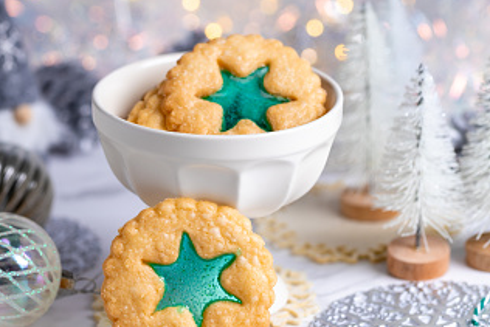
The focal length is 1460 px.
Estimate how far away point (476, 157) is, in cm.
70.6
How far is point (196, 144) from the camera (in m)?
0.635
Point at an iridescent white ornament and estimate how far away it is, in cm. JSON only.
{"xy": [2, 271], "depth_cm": 65.9}
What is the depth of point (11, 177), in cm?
73.5
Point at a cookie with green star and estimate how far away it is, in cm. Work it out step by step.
Pixel: (188, 282)
Opposite edges: (103, 267), (273, 296)
Span in the image = sqrt((273 - 103)^2 + (296 - 267)^2) = 172 px
Real span ≈ 7.6 cm
Depth = focal length * real span / span in the image = 1460 * 7.6 / 172 = 64.5 cm
